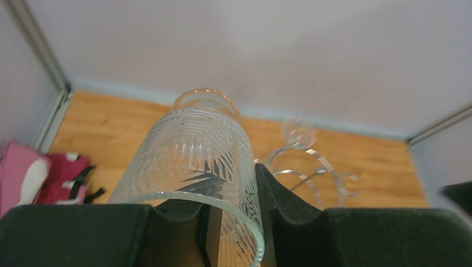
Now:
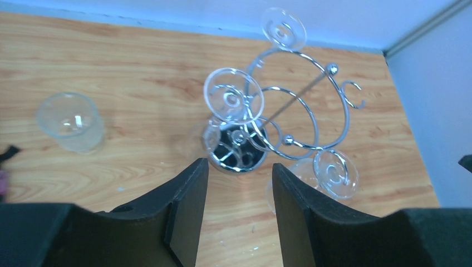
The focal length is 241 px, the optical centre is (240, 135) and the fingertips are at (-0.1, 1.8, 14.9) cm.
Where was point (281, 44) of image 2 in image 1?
[295, 143]
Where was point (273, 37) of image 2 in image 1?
[289, 138]
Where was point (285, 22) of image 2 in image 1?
[300, 127]
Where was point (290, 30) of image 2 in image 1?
[303, 132]
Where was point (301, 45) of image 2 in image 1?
[310, 144]
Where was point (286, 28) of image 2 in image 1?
[301, 130]
